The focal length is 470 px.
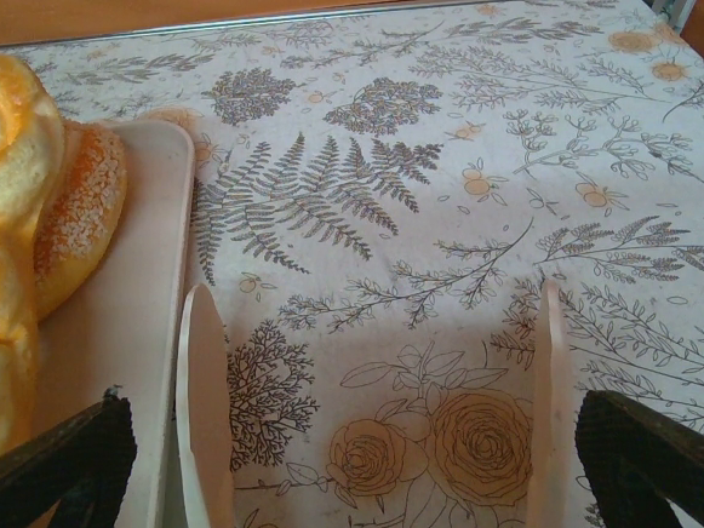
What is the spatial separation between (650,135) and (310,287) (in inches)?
8.20

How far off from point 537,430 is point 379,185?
0.138 meters

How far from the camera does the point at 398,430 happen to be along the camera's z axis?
169 mm

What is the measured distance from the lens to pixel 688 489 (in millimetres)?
67

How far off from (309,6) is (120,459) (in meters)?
0.400

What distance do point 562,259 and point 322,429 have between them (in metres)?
0.129

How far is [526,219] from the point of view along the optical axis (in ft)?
0.747

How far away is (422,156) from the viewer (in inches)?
10.20

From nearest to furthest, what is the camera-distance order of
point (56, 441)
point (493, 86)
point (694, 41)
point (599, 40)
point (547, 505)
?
point (56, 441) → point (547, 505) → point (493, 86) → point (599, 40) → point (694, 41)

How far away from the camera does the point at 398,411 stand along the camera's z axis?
17.3cm

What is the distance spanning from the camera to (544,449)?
15.3 centimetres

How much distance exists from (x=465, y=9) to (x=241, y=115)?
0.201m

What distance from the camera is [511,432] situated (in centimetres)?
16.7

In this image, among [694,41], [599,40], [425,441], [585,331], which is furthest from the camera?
[694,41]

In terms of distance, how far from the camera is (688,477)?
0.067 metres

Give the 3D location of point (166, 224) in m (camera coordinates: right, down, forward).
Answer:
(-0.092, -0.019, 0.232)

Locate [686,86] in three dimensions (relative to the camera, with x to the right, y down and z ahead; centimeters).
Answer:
(20.4, -10.9, 28.7)

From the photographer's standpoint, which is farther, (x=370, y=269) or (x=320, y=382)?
(x=370, y=269)

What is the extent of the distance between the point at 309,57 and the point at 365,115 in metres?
0.080

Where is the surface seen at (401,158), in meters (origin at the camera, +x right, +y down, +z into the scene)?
(0.027, -0.058, 0.259)

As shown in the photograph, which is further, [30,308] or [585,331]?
[585,331]

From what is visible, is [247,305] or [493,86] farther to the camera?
[493,86]

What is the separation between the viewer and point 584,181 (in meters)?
0.242
